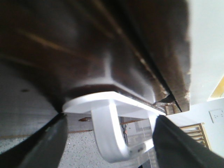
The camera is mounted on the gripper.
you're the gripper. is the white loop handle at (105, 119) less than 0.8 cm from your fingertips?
No.
